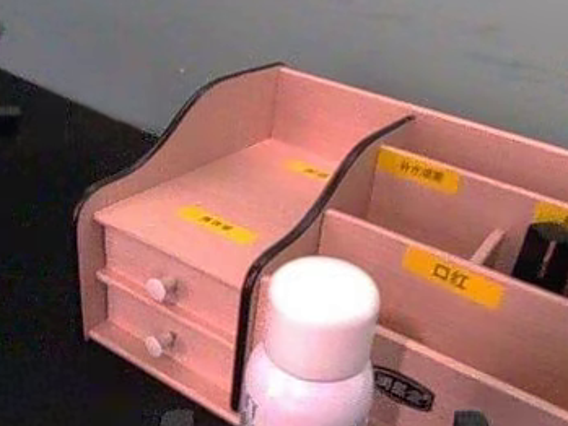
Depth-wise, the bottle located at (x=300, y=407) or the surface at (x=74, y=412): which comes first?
bottle located at (x=300, y=407)

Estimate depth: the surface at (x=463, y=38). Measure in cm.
45.6

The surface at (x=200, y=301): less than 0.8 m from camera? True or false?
True.

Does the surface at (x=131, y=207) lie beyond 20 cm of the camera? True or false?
True.

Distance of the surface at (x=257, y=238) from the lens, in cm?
34.6

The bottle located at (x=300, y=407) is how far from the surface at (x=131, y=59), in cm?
54.9

